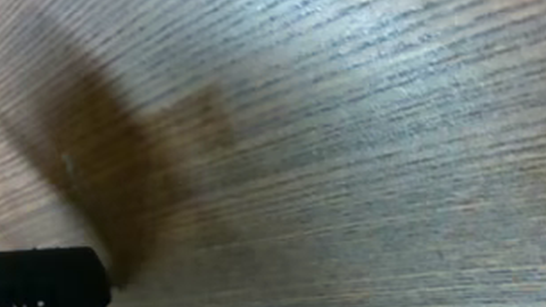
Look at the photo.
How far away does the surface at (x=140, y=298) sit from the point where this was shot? around 215 millimetres
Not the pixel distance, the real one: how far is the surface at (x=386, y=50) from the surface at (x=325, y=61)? around 16 millimetres
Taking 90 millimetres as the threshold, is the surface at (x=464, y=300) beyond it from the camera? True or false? true
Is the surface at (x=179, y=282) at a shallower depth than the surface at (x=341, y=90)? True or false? false
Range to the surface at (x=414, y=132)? around 122 millimetres
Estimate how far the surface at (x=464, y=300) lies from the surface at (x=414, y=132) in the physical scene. around 39 millimetres
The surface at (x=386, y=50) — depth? around 122 millimetres
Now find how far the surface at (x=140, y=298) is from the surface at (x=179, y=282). around 28 millimetres
